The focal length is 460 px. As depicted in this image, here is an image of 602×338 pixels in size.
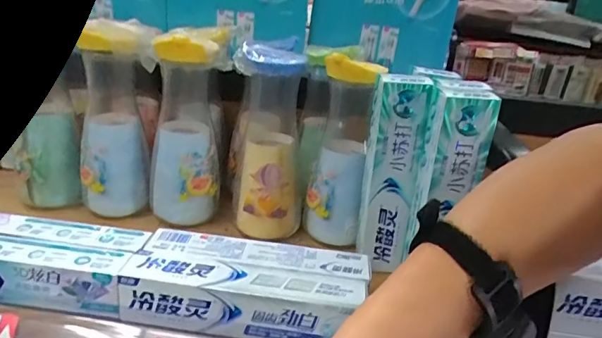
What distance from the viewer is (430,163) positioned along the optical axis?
17.84 inches

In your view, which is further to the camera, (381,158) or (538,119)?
(538,119)

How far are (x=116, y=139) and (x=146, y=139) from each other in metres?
0.058

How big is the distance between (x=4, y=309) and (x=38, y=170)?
0.208 m

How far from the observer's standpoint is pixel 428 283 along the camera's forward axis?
0.894 feet

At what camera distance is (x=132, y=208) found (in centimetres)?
60.4

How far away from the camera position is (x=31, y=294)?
43.1cm

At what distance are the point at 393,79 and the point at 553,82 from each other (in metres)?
2.145

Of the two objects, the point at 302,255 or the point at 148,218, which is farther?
the point at 148,218

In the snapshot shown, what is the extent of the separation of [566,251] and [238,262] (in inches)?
10.90

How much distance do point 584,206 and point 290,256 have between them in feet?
0.868

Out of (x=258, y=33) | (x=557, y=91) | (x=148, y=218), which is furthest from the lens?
(x=557, y=91)

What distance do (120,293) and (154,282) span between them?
0.124 feet

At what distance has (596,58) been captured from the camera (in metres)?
2.149

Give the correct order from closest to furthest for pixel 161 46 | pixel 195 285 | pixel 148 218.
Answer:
pixel 195 285 → pixel 161 46 → pixel 148 218

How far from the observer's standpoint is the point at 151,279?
0.411 m

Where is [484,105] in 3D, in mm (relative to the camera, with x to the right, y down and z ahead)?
(167, -57, 419)

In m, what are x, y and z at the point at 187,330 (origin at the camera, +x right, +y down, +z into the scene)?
(-0.105, 0.150, 0.426)

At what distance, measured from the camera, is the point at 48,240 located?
46.0 cm

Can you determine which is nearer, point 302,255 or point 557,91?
point 302,255

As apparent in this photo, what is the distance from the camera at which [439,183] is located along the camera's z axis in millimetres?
450

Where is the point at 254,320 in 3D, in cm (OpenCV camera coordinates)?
(-4.2, 13.7, 41.4)

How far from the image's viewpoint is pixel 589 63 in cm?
217.1
